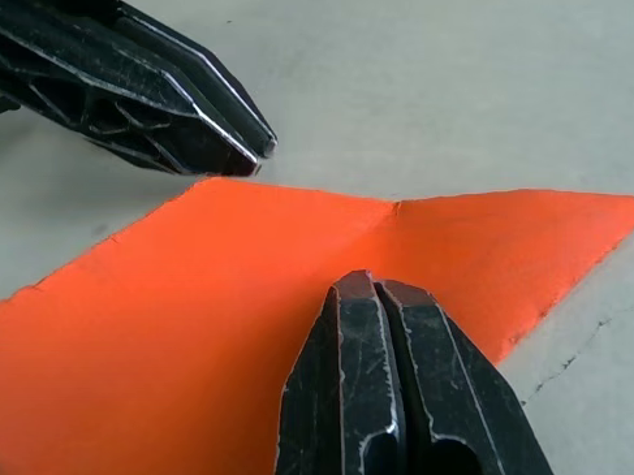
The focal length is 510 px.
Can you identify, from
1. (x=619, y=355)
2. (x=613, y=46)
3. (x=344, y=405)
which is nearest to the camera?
(x=344, y=405)

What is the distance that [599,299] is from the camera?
9.9 cm

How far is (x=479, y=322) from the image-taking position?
0.093 metres

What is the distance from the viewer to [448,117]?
0.475 feet

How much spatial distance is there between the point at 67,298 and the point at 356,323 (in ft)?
0.240

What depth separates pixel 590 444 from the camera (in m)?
0.085

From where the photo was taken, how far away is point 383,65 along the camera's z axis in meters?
0.165

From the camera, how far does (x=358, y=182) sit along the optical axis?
0.443ft

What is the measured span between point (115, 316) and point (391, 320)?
0.064 metres

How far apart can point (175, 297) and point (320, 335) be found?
4.8 cm

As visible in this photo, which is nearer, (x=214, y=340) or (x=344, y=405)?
(x=344, y=405)

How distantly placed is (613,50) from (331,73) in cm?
8.8

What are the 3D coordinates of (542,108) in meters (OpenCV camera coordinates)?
(0.064, -0.036, 0.140)

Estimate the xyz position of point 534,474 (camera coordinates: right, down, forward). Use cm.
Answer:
(2.4, 2.6, 5.5)

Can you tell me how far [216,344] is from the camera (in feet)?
0.340

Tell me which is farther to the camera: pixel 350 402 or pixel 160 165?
pixel 160 165

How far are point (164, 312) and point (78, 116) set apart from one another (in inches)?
1.92

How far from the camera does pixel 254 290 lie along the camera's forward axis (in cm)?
11.0

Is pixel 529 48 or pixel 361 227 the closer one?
pixel 361 227

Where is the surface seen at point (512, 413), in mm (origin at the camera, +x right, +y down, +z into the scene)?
(24, 22, 62)

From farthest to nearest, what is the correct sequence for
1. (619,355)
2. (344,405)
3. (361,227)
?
(361,227) → (619,355) → (344,405)

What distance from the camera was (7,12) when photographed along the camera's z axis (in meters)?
0.109

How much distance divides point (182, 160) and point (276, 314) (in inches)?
1.86
